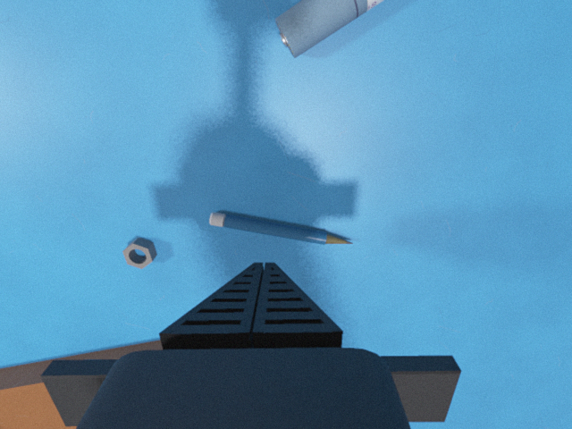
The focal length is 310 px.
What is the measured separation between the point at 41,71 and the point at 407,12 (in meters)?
0.18

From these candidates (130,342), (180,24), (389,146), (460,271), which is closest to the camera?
(180,24)

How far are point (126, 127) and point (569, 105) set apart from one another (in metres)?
0.24

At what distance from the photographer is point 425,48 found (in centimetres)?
15.1

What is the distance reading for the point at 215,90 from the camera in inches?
6.23

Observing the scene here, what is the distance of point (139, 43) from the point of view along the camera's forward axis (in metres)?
0.15

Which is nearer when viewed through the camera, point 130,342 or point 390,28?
point 390,28

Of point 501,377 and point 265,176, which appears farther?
point 501,377

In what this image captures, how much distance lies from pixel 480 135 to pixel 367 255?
0.307 ft

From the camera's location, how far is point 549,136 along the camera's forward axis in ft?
0.56

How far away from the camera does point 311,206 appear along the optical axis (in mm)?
185

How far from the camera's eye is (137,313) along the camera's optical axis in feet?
0.71

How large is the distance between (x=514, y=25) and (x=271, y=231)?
16.0 cm

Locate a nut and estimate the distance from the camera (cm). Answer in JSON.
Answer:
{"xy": [138, 258], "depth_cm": 19.5}

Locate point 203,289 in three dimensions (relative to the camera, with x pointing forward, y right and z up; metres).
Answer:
(0.209, -0.057, -0.051)

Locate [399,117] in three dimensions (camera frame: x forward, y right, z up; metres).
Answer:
(0.164, 0.061, 0.052)

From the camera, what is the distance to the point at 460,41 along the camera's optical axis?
15.0 cm

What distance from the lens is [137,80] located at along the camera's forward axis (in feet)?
0.51

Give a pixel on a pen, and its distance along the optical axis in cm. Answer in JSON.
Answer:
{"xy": [273, 229], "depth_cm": 18.3}
